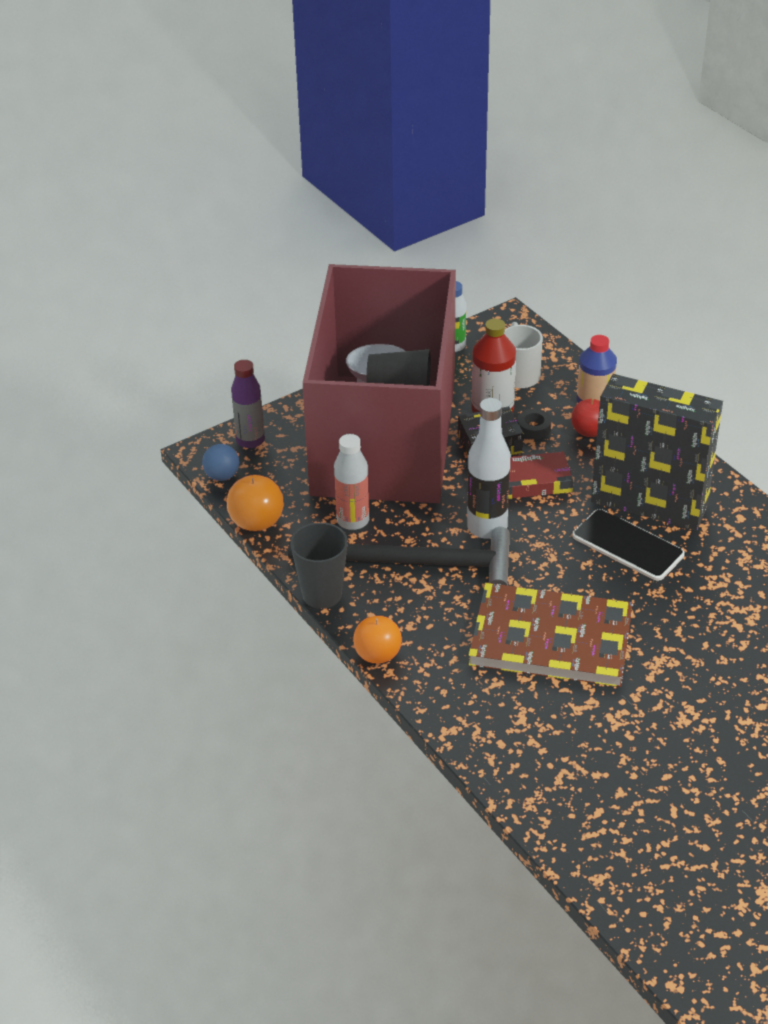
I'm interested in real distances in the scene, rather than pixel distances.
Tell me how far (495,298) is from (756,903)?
7.367 feet

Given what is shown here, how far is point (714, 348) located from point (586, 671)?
5.821 feet

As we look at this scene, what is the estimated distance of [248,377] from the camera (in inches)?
102.97

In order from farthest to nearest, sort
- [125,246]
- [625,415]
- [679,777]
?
1. [125,246]
2. [625,415]
3. [679,777]

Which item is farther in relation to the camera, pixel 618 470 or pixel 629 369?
pixel 629 369

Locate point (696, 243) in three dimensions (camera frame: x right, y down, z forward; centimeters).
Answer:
(77.3, -66.4, 422.6)

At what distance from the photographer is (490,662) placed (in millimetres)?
2340

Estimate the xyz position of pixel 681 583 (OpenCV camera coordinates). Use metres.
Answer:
(0.428, 0.103, 2.459)

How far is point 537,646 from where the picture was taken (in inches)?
92.38

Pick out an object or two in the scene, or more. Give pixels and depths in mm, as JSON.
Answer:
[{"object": "bottle", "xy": [595, 368], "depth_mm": 2692}, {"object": "ball", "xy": [220, 462], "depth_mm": 2601}]

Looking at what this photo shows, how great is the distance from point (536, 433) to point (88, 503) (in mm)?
1228

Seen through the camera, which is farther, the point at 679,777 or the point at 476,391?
the point at 476,391

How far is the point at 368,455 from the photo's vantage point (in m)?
2.543

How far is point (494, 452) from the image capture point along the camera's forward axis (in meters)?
2.432

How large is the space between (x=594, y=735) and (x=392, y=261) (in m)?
2.155

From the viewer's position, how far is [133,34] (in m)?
5.085

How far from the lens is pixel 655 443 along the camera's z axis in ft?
8.081

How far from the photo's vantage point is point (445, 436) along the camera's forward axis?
2.637 meters
